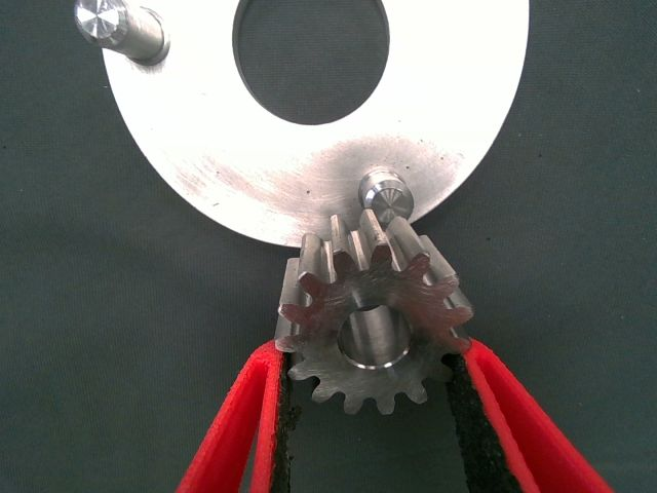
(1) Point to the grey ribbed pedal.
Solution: There isn't a grey ribbed pedal in this view.
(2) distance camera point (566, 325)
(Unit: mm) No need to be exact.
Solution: 160 millimeters.
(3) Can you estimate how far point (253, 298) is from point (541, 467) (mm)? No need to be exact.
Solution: 117 millimeters.
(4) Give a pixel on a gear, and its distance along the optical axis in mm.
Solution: (375, 324), 91 millimeters
